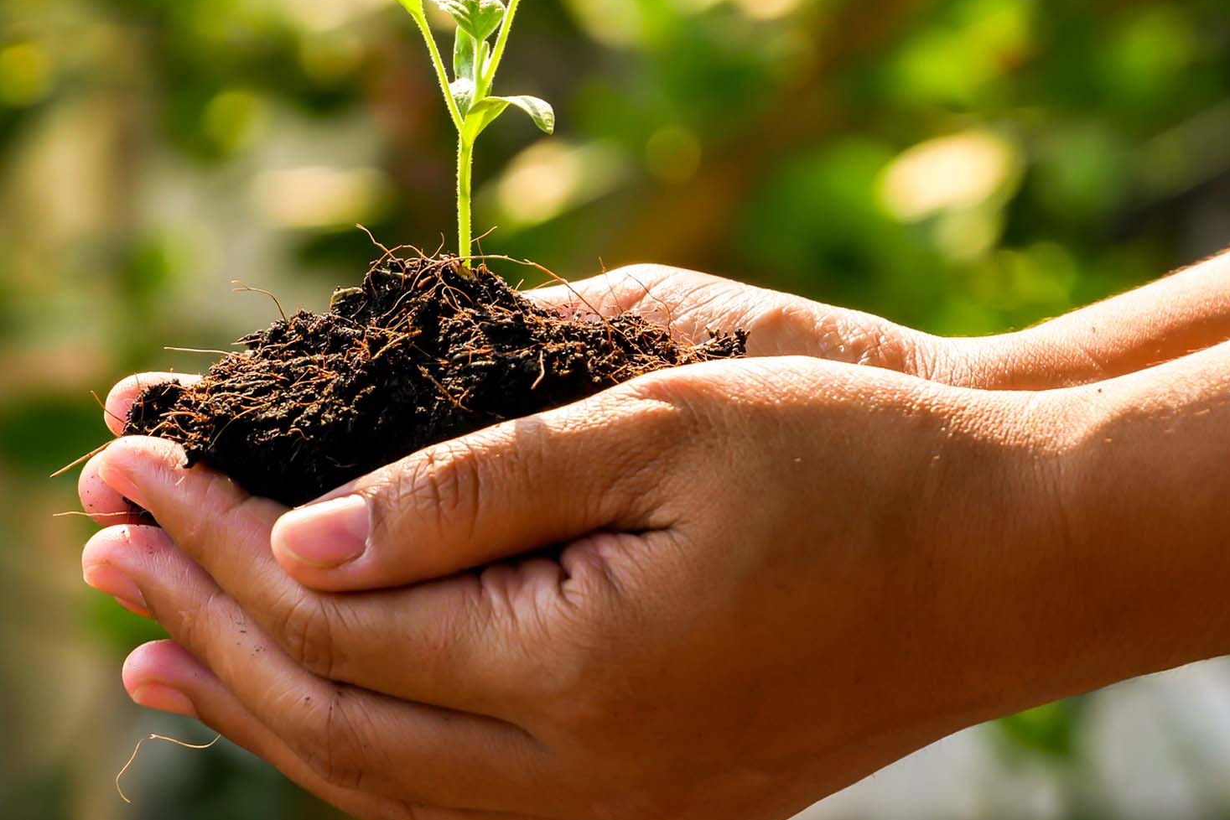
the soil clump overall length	103 mm
